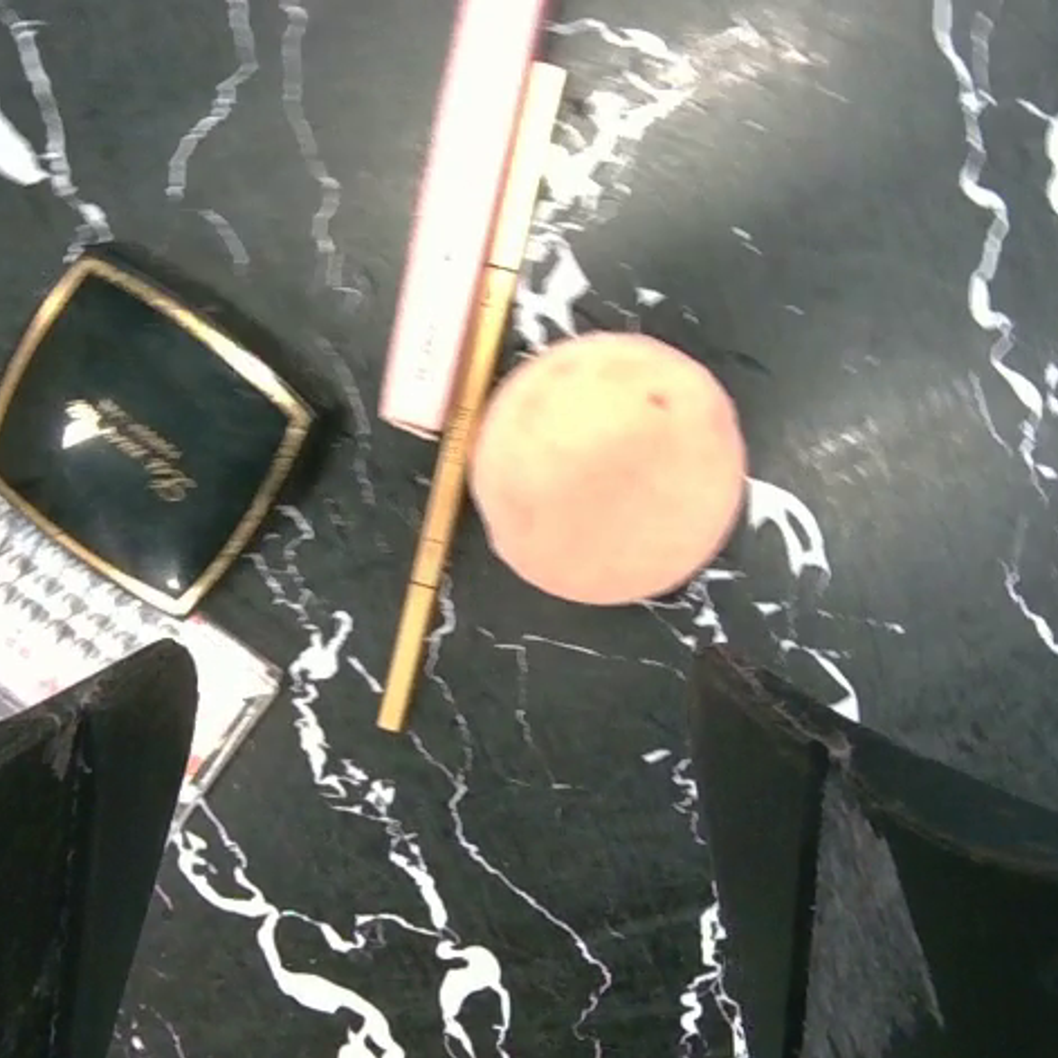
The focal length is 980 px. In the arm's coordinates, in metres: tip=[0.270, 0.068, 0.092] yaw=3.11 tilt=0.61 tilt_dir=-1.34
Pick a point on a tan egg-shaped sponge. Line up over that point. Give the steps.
Tan egg-shaped sponge: at (607, 448)
Spot straight below the gripper: (503, 537)
Gap right in the image ≈ 0.022 m
Gap up in the image ≈ 0.021 m
Image right, in the arm's axes = (cos(yaw), sin(yaw)) = (cos(3.11), sin(3.11)) = (-1.000, 0.032)
Image up, in the arm's axes = (-sin(yaw), cos(yaw)) = (-0.032, -1.000)
Move = gap right × image right + gap up × image up = 0.022 × (-1.000, 0.032) + 0.021 × (-0.032, -1.000) = (-0.023, -0.020) m
Target = tip + move = (0.270, 0.068) + (-0.023, -0.020) = (0.247, 0.048) m
Length of the move = √((-0.023)² + (-0.020)²) = 0.030 m
Lined up before moving (within 0.02 m)? 0.030 ≥ 0.02, so no
